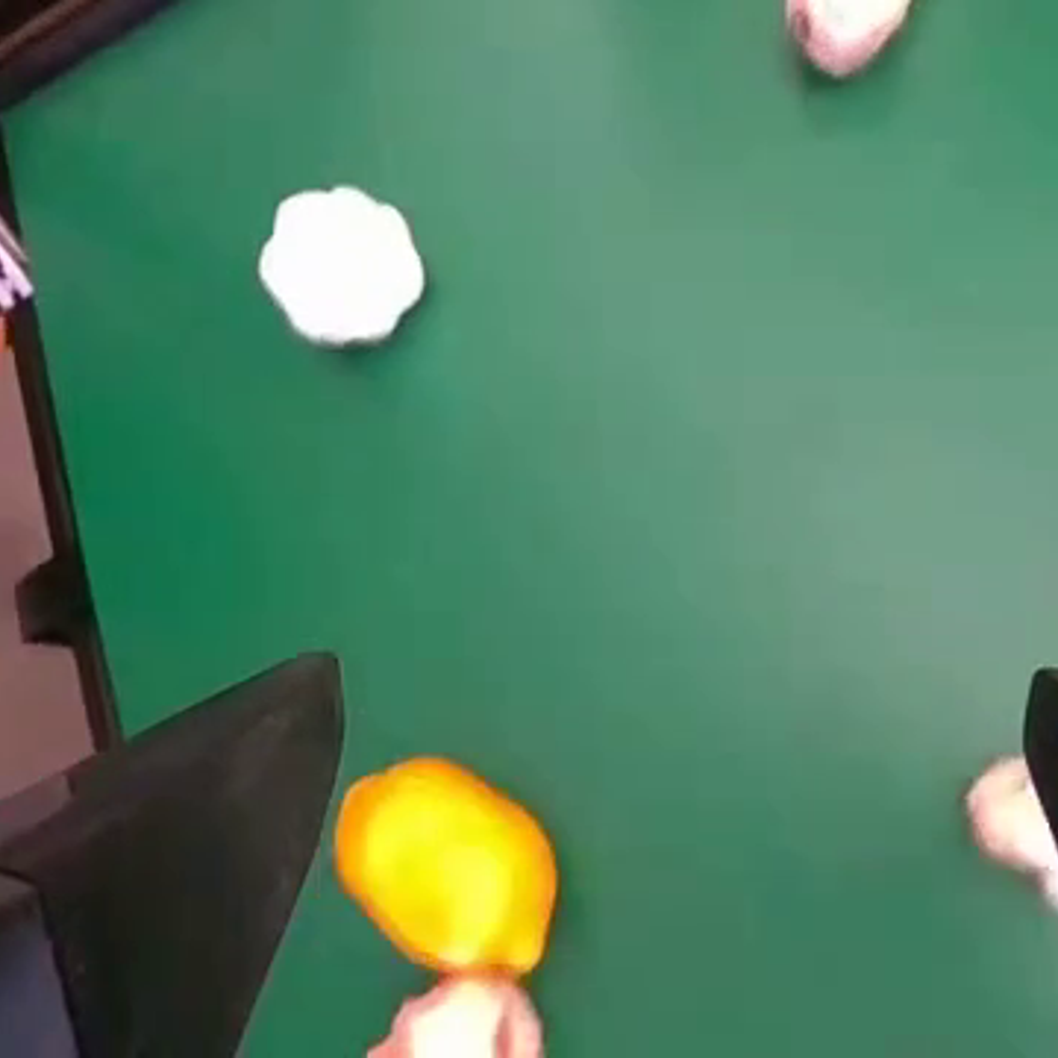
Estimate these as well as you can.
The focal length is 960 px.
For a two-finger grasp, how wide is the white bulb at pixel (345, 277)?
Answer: 5.9 cm
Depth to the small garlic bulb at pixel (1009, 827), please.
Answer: 25.6 cm
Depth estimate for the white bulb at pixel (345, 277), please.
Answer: 35.3 cm
